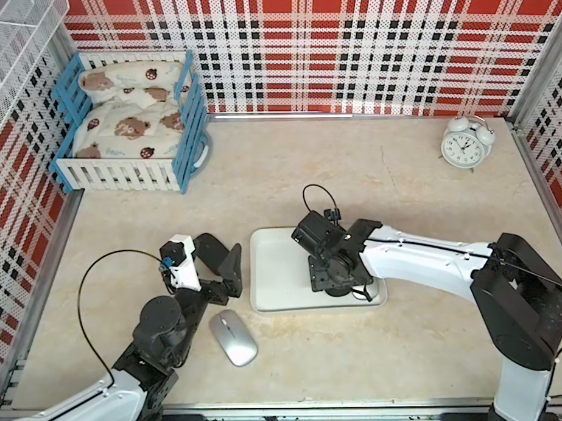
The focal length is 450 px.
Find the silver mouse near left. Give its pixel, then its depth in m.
(240, 348), 0.864 m
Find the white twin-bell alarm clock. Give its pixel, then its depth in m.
(466, 144), 1.067 m
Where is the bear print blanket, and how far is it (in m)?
(117, 128), 1.082 m
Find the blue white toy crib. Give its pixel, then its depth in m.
(195, 150), 1.141 m
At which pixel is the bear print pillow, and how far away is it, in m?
(155, 81), 1.092 m
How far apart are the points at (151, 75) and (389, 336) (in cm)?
79.9
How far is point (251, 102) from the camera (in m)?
1.274
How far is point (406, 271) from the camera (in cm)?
59.2
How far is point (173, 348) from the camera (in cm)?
65.6
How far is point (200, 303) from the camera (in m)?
0.726
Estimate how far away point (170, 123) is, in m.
1.091
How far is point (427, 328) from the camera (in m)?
0.872
